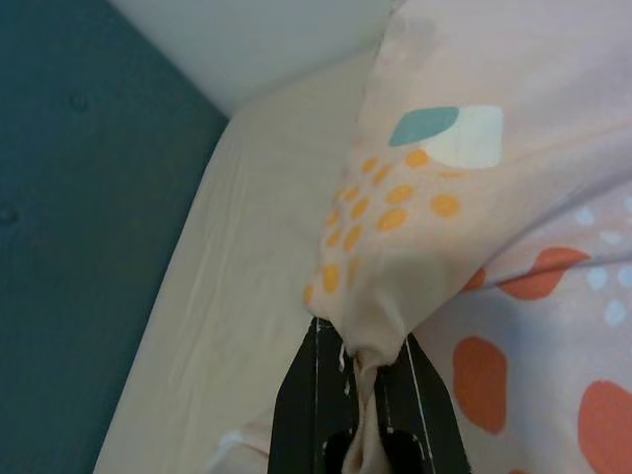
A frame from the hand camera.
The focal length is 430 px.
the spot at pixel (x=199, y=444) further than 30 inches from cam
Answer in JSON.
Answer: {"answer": false}
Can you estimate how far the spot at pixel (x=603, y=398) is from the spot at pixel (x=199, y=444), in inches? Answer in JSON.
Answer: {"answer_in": 19.6}
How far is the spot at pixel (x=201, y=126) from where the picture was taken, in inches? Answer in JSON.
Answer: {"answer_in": 33.8}
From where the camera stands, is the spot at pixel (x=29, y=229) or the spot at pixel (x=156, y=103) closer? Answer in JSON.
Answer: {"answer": "spot at pixel (x=29, y=229)"}
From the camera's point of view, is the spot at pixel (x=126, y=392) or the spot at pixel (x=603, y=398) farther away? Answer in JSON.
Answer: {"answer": "spot at pixel (x=126, y=392)"}
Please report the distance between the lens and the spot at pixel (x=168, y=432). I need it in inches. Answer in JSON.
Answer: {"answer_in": 21.6}
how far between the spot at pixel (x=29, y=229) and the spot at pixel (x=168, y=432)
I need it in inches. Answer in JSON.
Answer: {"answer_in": 12.7}
